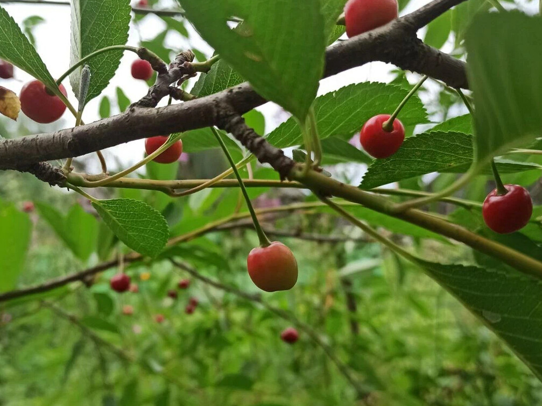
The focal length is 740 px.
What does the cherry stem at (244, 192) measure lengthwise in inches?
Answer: 1.8
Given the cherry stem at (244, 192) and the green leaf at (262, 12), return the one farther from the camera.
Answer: cherry stem
